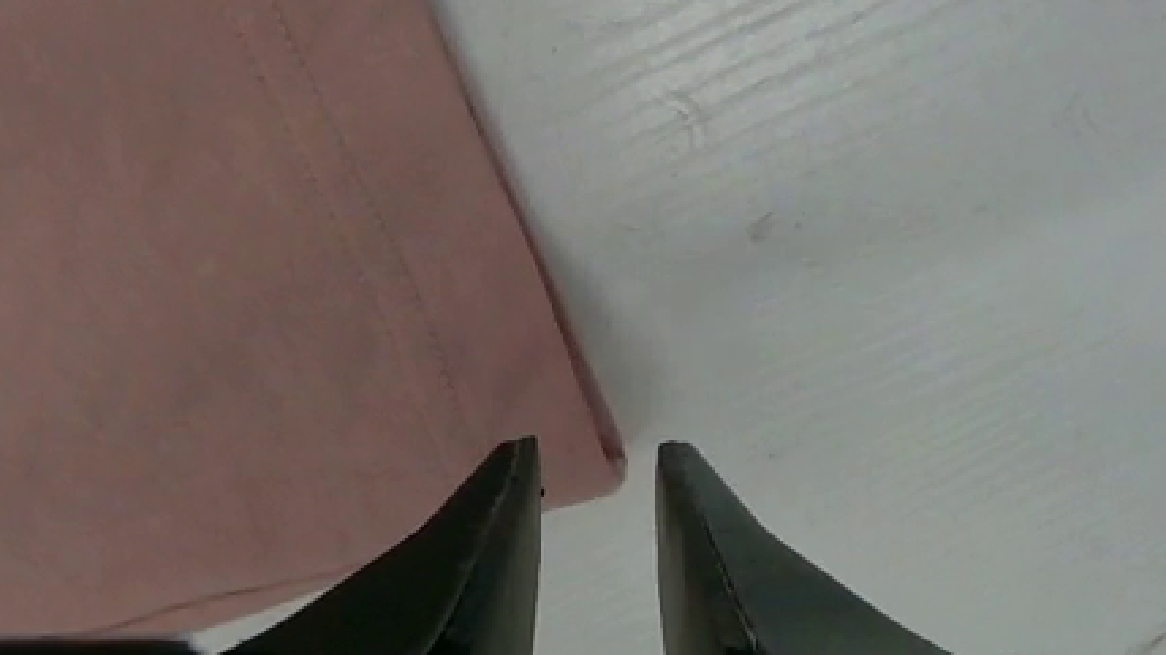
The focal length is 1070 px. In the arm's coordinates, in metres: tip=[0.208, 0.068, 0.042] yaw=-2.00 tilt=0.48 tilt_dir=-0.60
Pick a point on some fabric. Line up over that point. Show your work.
Fabric: pixel (134, 297)
Where the gripper would land: (580, 365)
Gap right in the picture ≈ -0.070 m
Gap up in the picture ≈ 0.016 m
Picture right, in the arm's axes = (cos(yaw), sin(yaw)) = (cos(-2.00), sin(-2.00)) = (-0.416, -0.909)
Picture up, in the arm's axes = (-sin(yaw), cos(yaw)) = (0.909, -0.416)
Move = gap right · picture right + gap up · picture up = -0.070 · (-0.416, -0.909) + 0.016 · (0.909, -0.416) = (0.044, 0.057) m
Goal = tip + move = (0.208, 0.068) + (0.044, 0.057) = (0.252, 0.125) m
Distance to move = √(0.044² + 0.057²) = 0.072 m
Lined up before moving (within 0.02 m)? 0.072 ≥ 0.02, so no
